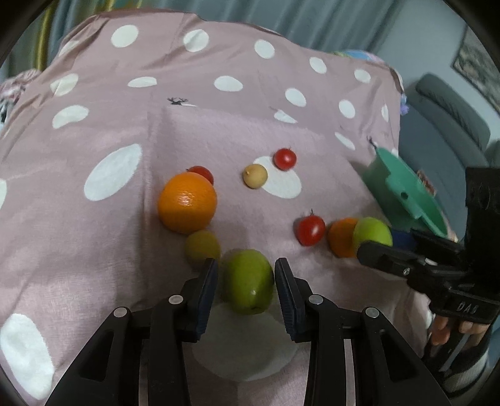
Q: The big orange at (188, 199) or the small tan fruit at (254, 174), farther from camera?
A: The small tan fruit is deeper.
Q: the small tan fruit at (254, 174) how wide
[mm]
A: Maybe 25 millimetres.
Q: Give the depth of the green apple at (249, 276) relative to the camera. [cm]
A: 10.6 centimetres from the camera.
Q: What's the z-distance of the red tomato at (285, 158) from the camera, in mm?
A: The red tomato at (285, 158) sits about 238 millimetres away.
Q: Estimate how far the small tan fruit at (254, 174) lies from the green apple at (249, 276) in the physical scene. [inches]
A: About 4.7 inches.
